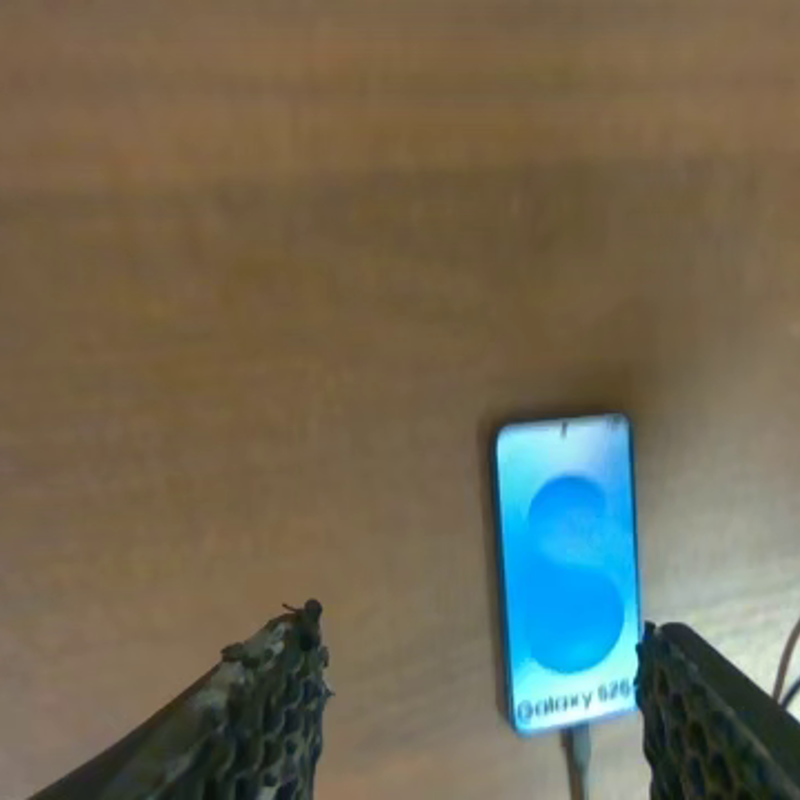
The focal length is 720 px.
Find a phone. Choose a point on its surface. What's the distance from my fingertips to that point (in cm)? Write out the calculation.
Where the fingertips would meet: at (489, 657), depth: about 9.5 cm
Phone: at (563, 467), depth: about 36.0 cm
Ahead = object depth - fingertip depth = 36.0 - 9.5 = 26.5 cm
Right of the fingertips: about 3.4 cm
Down from the fingertips: about -0.1 cm
Total distance = sqrt(ahead^2 + right^2 + down^2) = sqrt(26.5^2 + 3.4^2 + (-0.1)^2) = 26.7 cm
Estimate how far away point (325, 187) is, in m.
0.327
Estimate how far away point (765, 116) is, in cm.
40.2
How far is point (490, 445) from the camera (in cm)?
35.7
